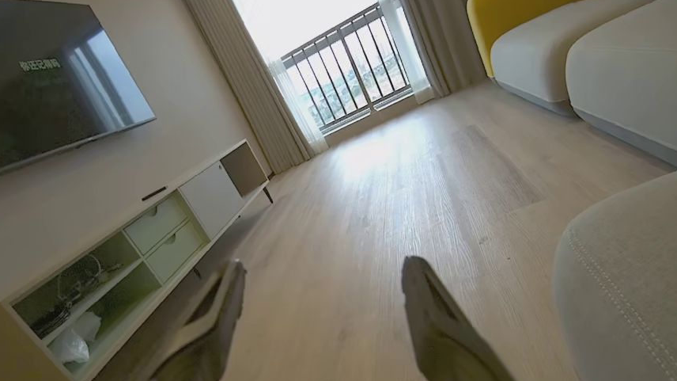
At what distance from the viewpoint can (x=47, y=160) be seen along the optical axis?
171.5 centimetres

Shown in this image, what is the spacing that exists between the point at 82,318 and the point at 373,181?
145.3cm

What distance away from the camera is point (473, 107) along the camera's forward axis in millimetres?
2566

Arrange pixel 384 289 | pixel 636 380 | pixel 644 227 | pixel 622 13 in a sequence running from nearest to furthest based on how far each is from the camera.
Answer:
pixel 636 380 < pixel 644 227 < pixel 384 289 < pixel 622 13

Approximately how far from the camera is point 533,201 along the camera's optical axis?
123.4 cm

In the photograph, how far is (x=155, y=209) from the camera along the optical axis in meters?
1.699

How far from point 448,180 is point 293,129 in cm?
218.9

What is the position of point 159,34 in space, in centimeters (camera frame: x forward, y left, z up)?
(291.3, 133.5, 116.0)

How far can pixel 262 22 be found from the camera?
11.667 feet

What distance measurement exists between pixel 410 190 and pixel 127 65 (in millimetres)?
1961

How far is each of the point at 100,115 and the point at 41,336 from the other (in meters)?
1.246

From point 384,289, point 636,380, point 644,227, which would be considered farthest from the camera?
point 384,289

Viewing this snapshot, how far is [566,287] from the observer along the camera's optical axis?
45.9cm

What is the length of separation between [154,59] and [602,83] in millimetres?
2643

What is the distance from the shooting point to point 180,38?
124.63 inches

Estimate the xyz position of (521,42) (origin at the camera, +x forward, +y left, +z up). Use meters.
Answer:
(1.887, -0.846, 0.683)

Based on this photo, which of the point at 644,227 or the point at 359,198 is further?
the point at 359,198

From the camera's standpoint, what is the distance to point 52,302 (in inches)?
52.69

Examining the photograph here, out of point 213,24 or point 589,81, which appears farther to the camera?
point 213,24

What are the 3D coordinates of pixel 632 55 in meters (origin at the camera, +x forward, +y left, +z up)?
(1.004, -0.725, 0.331)

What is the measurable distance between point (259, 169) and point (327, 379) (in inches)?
77.39

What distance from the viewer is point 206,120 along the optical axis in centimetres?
305.8

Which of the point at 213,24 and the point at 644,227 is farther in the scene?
the point at 213,24
